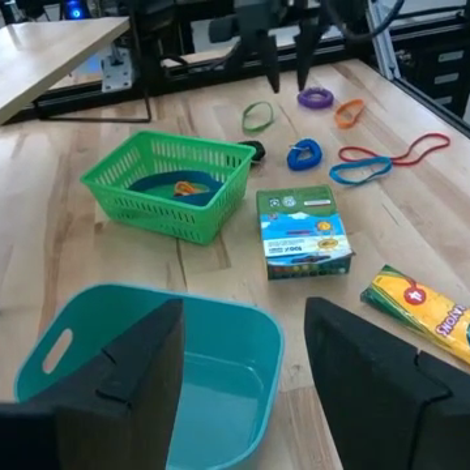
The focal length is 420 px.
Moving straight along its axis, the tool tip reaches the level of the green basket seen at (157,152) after 0.403 metres.
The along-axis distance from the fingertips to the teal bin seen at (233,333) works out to 0.153 metres.
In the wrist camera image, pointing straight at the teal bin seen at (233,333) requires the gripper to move down.
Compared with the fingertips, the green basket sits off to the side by 0.072 metres left.
